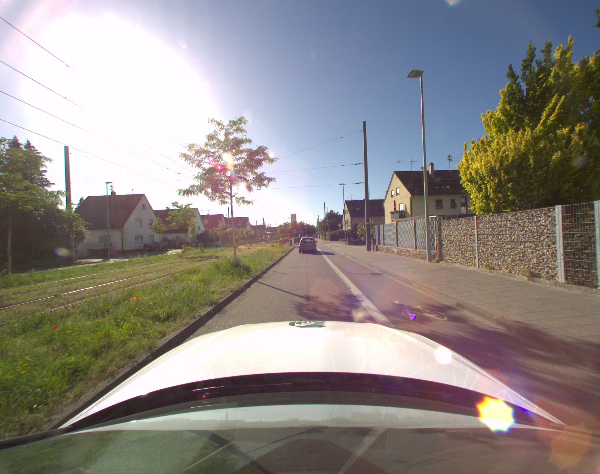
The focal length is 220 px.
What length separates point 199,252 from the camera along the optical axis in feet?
76.7

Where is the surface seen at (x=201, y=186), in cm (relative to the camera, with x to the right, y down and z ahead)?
(-397, -187, 872)

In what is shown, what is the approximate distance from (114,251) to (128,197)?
15.9 m

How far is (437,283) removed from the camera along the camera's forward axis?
6.38 metres

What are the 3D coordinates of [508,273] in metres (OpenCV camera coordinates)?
(5.94, 1.10, 6.52)

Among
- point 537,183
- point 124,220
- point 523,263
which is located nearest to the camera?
point 523,263

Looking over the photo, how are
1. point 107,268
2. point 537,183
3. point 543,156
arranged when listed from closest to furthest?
point 543,156
point 537,183
point 107,268

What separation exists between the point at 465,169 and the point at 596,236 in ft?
15.5

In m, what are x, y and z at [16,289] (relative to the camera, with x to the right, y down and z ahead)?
(-9.17, 1.70, 7.16)

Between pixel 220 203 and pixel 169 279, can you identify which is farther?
pixel 220 203

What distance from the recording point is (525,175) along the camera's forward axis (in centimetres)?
708

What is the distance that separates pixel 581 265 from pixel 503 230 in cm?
197

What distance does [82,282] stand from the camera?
25.8 ft

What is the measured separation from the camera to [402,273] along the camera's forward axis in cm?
829

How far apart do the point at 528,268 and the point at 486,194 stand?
10.3ft

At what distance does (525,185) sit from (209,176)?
1044 centimetres

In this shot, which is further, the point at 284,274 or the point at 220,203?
the point at 220,203

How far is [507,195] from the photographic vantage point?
345 inches

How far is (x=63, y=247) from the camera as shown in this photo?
21127mm

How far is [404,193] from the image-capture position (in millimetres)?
33108

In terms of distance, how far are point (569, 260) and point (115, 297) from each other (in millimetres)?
10096

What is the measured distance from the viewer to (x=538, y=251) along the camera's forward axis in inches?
226
